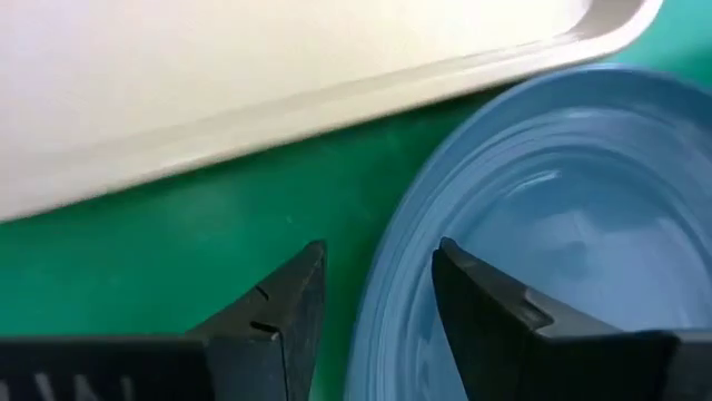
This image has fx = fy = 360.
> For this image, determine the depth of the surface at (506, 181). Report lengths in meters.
about 0.153 m
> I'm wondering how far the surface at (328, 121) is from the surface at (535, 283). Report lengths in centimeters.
about 11.6 cm
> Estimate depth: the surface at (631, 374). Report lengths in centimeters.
about 4.0 cm
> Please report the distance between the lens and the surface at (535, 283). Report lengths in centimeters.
about 16.1 cm
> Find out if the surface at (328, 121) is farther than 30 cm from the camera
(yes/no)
no
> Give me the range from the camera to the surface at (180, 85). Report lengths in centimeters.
about 14.0 cm
